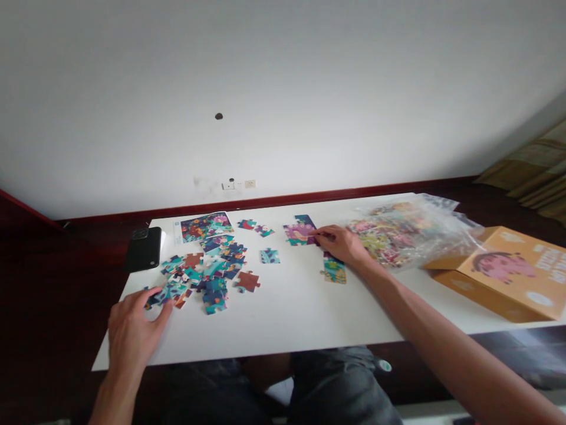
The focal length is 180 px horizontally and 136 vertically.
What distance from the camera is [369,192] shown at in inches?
73.55

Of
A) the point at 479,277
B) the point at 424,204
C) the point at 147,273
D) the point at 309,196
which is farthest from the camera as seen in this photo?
the point at 309,196

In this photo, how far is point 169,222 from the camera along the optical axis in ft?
1.770

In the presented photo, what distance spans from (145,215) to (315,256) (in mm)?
1645

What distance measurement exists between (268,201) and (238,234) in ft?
3.801

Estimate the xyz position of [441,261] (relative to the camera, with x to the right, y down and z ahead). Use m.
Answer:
(0.313, 0.135, 0.476)

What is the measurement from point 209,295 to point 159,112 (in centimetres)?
156.4

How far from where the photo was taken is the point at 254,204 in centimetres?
163.2

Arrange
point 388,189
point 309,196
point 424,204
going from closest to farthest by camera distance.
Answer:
point 424,204 < point 309,196 < point 388,189

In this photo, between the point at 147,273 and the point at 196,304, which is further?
the point at 147,273

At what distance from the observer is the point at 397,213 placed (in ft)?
1.925

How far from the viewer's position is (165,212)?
1443mm

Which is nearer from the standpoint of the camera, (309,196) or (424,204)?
(424,204)

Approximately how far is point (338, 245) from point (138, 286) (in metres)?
0.486

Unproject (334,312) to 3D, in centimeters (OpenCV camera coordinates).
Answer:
(9.2, 25.2, 38.7)

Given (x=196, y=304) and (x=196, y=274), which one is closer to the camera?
(x=196, y=304)

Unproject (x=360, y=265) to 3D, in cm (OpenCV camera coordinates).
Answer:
(15.2, 14.6, 43.7)

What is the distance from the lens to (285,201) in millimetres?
1709

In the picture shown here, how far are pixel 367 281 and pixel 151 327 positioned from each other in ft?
1.377

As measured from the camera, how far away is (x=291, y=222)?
580 mm

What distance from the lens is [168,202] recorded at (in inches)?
54.31

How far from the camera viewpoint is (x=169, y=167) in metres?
1.214

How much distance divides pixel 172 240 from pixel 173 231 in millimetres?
45
